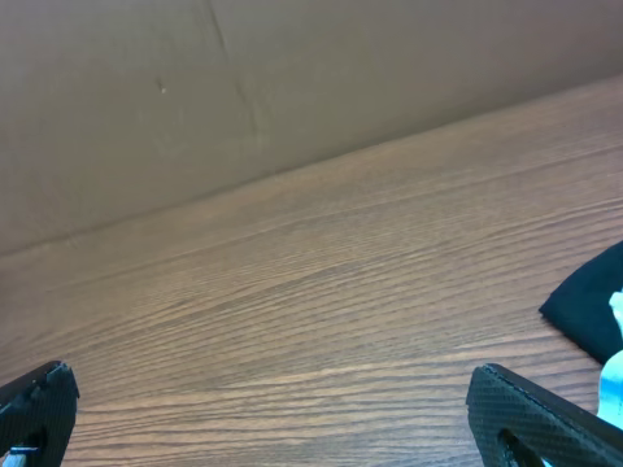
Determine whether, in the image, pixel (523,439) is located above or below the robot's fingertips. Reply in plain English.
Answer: In the image, pixel (523,439) is below the robot's fingertips.
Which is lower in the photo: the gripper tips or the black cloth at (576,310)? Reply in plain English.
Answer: In the photo, the gripper tips appear lower than the black cloth at (576,310).
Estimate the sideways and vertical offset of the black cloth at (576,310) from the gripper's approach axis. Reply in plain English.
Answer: The alignment correction needed for the black cloth at (576,310) in the tool frame is 19.3 centimetres right and 8.4 centimetres down.
